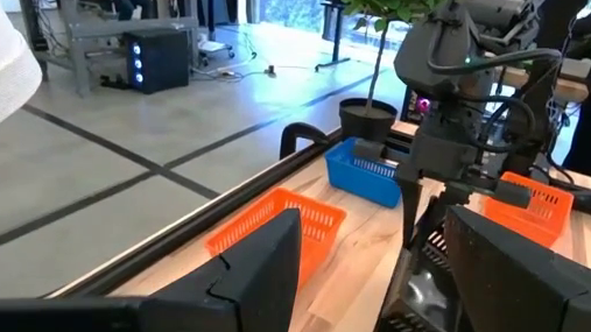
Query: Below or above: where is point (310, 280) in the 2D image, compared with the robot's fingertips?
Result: Below.
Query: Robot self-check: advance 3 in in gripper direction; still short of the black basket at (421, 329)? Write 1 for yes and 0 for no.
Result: 1
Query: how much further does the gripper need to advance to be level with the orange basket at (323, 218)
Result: 36.2 cm.
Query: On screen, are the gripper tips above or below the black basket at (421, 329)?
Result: Above.
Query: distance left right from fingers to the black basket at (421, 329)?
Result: 6.0 cm to the right.
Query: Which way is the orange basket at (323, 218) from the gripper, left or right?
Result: Left.
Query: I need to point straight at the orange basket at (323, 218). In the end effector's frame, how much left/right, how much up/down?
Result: 3.2 cm to the left, 19.8 cm down.
